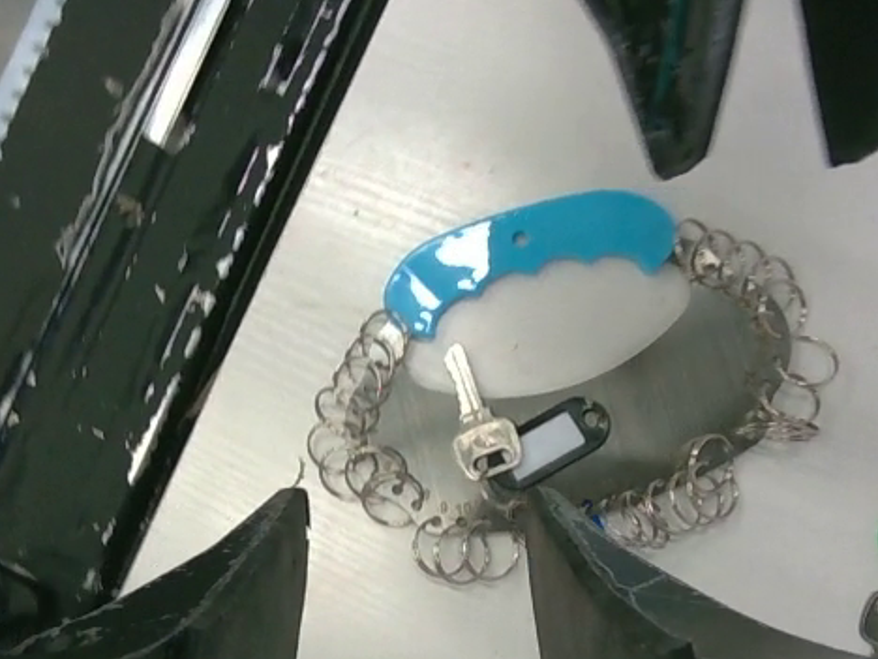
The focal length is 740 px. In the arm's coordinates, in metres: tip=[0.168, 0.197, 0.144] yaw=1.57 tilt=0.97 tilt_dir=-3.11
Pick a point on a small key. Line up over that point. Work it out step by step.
Small key: pixel (488, 449)
Where the gripper would land: (441, 490)
Offset right in the picture ≈ 0.019 m
Offset up in the picture ≈ 0.016 m
Picture right, in the arm's axes = (cos(yaw), sin(yaw)) = (cos(1.57), sin(1.57)) = (0.001, 1.000)
Picture up, in the arm's axes = (-sin(yaw), cos(yaw)) = (-1.000, 0.001)
Move = offset right · picture right + offset up · picture up = 0.019 · (0.001, 1.000) + 0.016 · (-1.000, 0.001) = (-0.016, 0.019) m
Goal = tip + move = (0.168, 0.197) + (-0.016, 0.019) = (0.152, 0.216) m
Distance to move = √((-0.016)² + 0.019²) = 0.025 m
Lined up before the move (within 0.02 m)? 0.025 ≥ 0.02, so no
